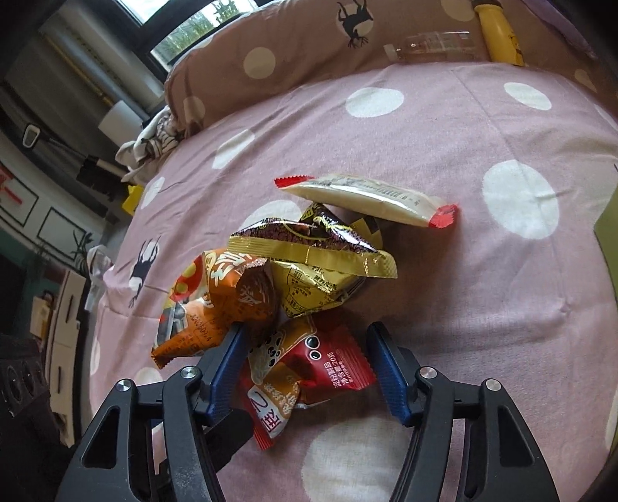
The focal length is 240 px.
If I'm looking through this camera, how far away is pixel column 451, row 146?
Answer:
roughly 0.149 m
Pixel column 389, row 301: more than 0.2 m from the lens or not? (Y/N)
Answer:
N
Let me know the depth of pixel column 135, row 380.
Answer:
roughly 0.181 m
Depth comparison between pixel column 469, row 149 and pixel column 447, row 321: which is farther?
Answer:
pixel column 469, row 149
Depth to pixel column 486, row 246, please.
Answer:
roughly 0.111 m
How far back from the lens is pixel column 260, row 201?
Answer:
roughly 0.212 m
